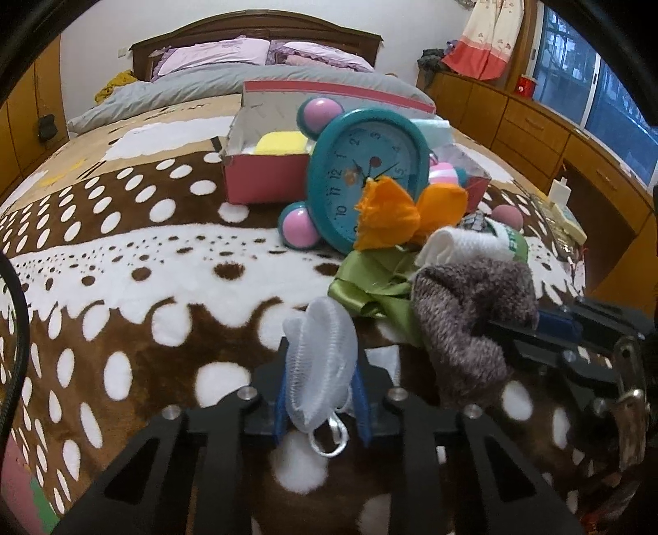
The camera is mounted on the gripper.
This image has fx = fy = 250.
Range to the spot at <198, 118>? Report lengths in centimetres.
42.2 centimetres
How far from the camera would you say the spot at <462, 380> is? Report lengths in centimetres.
8.3 centimetres
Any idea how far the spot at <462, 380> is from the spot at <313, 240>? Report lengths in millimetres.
128 millimetres
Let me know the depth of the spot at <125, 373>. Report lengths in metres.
0.102 metres
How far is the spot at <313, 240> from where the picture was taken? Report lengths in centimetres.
17.2 centimetres
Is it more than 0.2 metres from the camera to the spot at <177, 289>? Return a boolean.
false
